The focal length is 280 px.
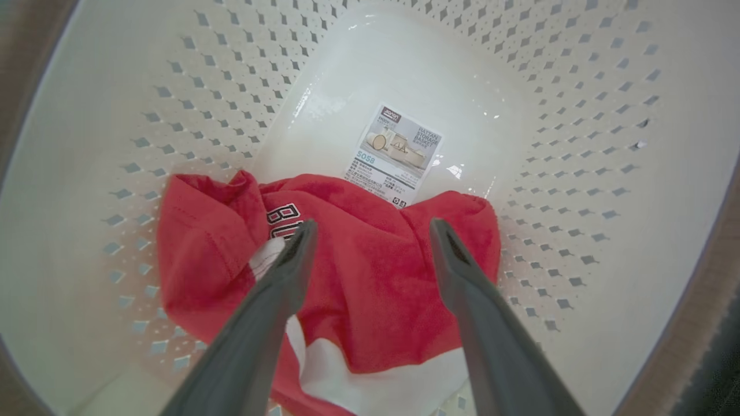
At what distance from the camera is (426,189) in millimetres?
217

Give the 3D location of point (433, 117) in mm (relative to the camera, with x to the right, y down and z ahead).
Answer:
(49, -64, 215)

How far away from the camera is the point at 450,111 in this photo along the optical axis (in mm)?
215

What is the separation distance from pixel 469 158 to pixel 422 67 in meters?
0.076

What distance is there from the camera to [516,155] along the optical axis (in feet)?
0.697

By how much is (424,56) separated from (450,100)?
3.7 cm

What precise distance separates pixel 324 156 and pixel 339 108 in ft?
0.123

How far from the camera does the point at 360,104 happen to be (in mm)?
214

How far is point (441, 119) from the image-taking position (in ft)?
0.708

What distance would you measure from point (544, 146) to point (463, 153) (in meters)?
0.055

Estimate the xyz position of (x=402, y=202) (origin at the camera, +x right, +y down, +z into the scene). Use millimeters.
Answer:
(26, 1, 217)

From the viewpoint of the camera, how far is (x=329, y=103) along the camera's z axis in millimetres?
212

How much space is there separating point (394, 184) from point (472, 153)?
0.213ft

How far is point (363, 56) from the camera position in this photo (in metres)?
0.208

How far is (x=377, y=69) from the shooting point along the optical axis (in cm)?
21.1

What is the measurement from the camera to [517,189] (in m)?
0.209

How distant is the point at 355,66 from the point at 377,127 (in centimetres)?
4.7

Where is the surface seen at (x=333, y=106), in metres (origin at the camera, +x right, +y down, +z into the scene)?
(-0.026, -0.071, 0.213)
